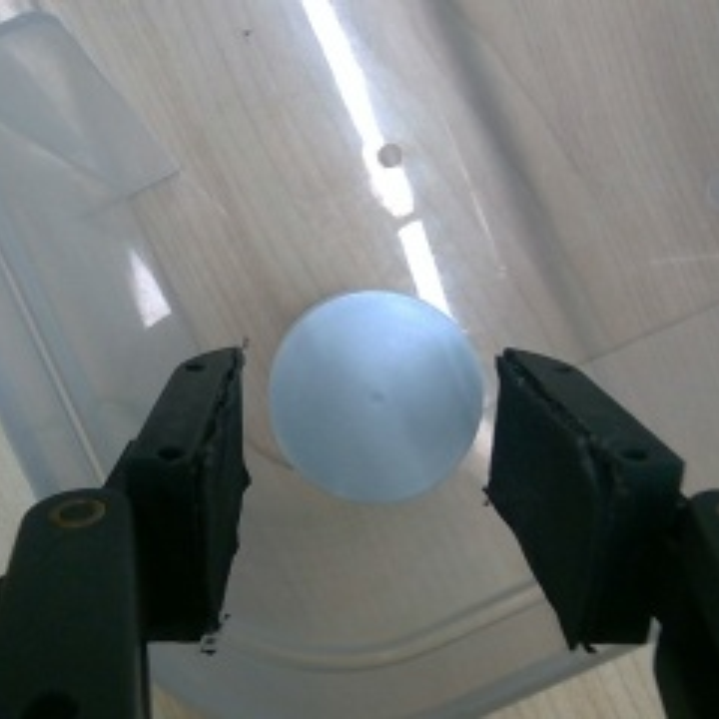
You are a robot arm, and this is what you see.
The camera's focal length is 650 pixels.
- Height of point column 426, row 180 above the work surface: 0.0 inches
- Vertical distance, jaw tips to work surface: 2.5 inches
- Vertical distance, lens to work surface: 6.9 inches
